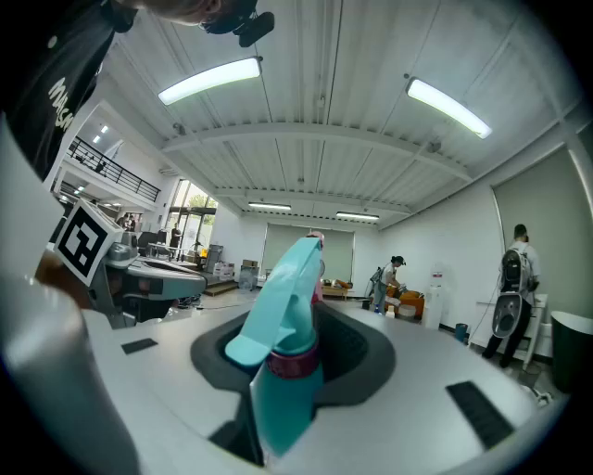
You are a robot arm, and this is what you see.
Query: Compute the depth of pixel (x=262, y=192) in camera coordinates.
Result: 11.2 feet.
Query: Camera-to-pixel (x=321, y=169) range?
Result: 7.9 feet.
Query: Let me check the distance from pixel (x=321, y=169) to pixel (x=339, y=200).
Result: 3.6 feet.
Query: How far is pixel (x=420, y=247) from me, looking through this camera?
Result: 9.1 feet.
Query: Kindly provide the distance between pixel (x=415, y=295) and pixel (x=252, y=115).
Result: 15.4 feet.
